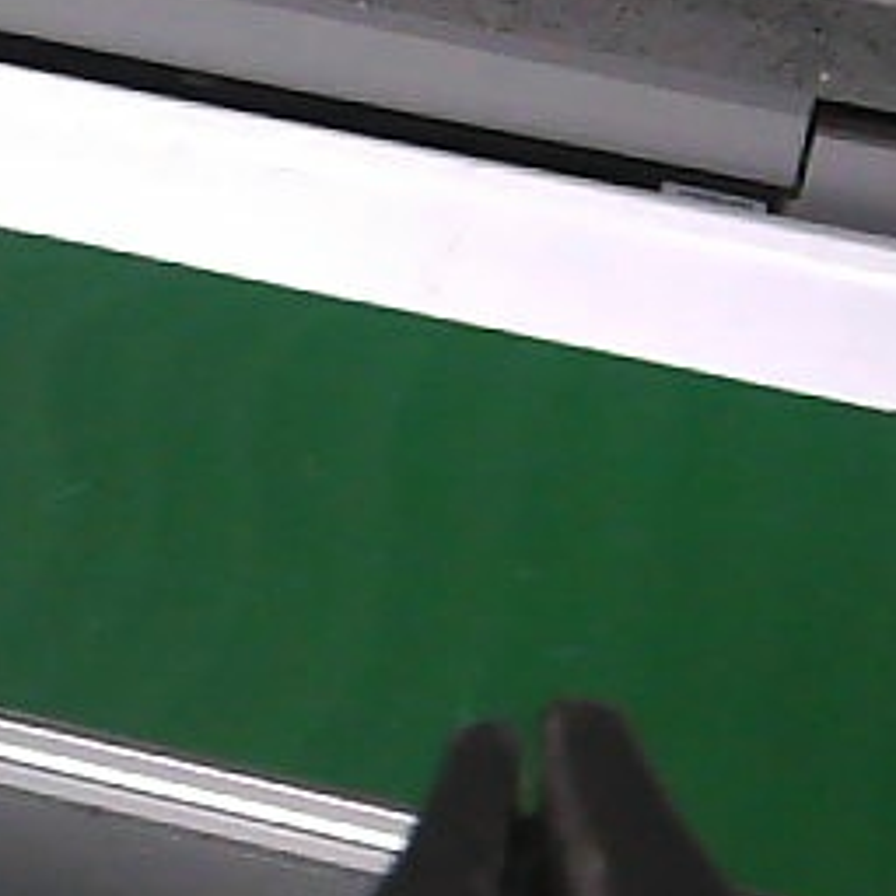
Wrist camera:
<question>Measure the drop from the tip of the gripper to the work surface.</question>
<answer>The drop is 241 mm.</answer>
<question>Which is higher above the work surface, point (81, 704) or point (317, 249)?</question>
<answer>Point (81, 704) is higher.</answer>
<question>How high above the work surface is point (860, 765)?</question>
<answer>Its height is 68 mm.</answer>
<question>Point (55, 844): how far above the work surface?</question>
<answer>It's 36 mm up.</answer>
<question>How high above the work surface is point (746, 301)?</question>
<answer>Its height is 0 mm.</answer>
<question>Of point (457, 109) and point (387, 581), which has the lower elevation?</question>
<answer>It's point (457, 109).</answer>
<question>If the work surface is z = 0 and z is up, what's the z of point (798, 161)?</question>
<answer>Its height is 18 mm.</answer>
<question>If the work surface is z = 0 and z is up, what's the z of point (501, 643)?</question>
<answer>Its height is 68 mm.</answer>
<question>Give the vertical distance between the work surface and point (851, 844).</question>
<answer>It's 68 mm up.</answer>
